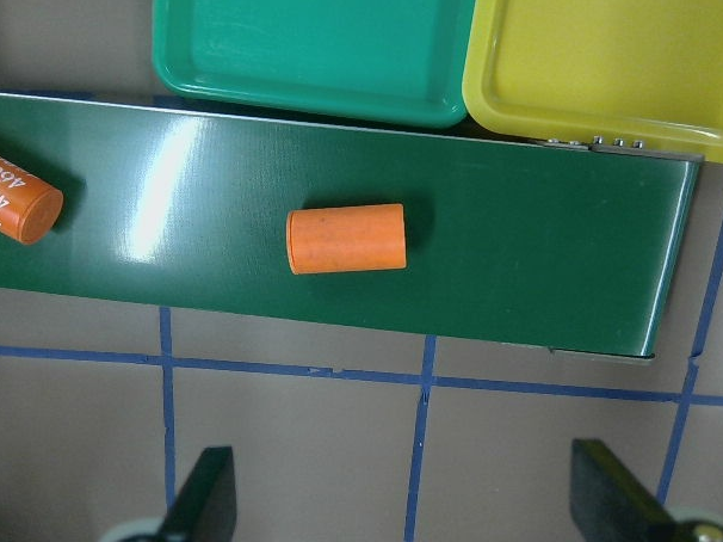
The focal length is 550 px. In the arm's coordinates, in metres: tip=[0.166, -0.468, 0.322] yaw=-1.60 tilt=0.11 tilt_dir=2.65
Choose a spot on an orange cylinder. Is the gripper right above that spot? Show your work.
Orange cylinder: at (359, 238)
Spot straight below the gripper: (391, 270)
Error right in the image ≈ -0.022 m
Error up in the image ≈ 0.024 m
Image right, in the arm's axes = (cos(yaw), sin(yaw)) = (cos(-1.60), sin(-1.60)) = (-0.029, -1.000)
Image up, in the arm's axes = (-sin(yaw), cos(yaw)) = (1.000, -0.029)
Move = error right × image right + error up × image up = -0.022 × (-0.029, -1.000) + 0.024 × (1.000, -0.029) = (0.025, 0.021) m
New position = tip + move = (0.166, -0.468) + (0.025, 0.021) = (0.191, -0.447) m
Length of the move = √(0.025² + 0.021²) = 0.033 m
Lined up (within 0.02 m)? 0.033 ≥ 0.02, so no
